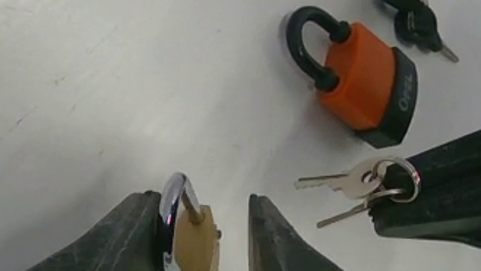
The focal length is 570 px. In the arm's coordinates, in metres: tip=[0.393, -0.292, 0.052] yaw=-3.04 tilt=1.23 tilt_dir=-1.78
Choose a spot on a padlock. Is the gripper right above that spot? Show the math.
Padlock: at (190, 249)
Going straight down, the gripper lands at: (119, 213)
Offset right in the image ~ 0.015 m
Offset up in the image ~ -0.012 m
Image right, in the arm's axes = (cos(yaw), sin(yaw)) = (cos(-3.04), sin(-3.04)) = (-0.995, -0.101)
Image up, in the arm's axes = (-sin(yaw), cos(yaw)) = (0.101, -0.995)
Move = offset right * image right + offset up * image up = 0.015 * (-0.995, -0.101) + (-0.012) * (0.101, -0.995) = (-0.016, 0.010) m
Target = tip + move = (0.393, -0.292) + (-0.016, 0.010) = (0.377, -0.282) m
Length of the move = sqrt((-0.016)**2 + 0.010**2) = 0.019 m
Lined up (within 0.02 m)? 0.019 < 0.02, so yes
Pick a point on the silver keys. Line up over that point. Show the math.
Silver keys: at (350, 180)
Going straight down, the gripper lands at: (119, 213)
Offset right in the image ~ 0.046 m
Offset up in the image ~ 0.009 m
Image right, in the arm's axes = (cos(yaw), sin(yaw)) = (cos(-3.04), sin(-3.04)) = (-0.995, -0.101)
Image up, in the arm's axes = (-sin(yaw), cos(yaw)) = (0.101, -0.995)
Move = offset right * image right + offset up * image up = 0.046 * (-0.995, -0.101) + 0.009 * (0.101, -0.995) = (-0.045, -0.014) m
Target = tip + move = (0.393, -0.292) + (-0.045, -0.014) = (0.348, -0.306) m
Length of the move = sqrt((-0.045)**2 + (-0.014)**2) = 0.047 m
Already lined up (within 0.02 m)? 0.047 >= 0.02, so no
